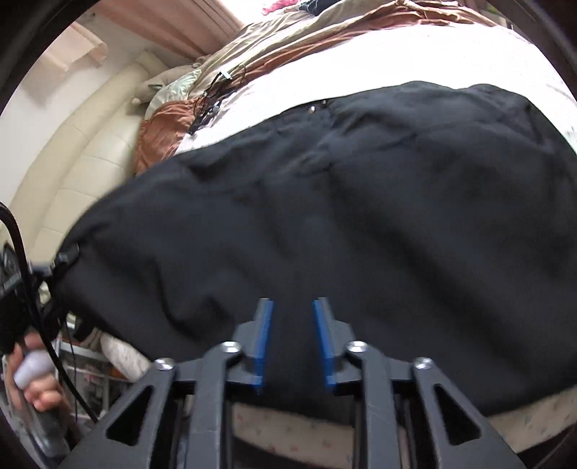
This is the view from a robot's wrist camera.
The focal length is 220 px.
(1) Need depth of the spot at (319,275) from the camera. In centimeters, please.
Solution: 17 cm
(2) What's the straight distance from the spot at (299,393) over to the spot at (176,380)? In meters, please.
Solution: 0.10 m
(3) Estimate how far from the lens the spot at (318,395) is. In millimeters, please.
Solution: 130 mm
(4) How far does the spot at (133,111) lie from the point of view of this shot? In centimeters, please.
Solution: 91 cm
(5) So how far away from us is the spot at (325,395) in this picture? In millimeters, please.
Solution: 128 mm
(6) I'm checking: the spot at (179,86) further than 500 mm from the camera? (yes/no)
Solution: yes
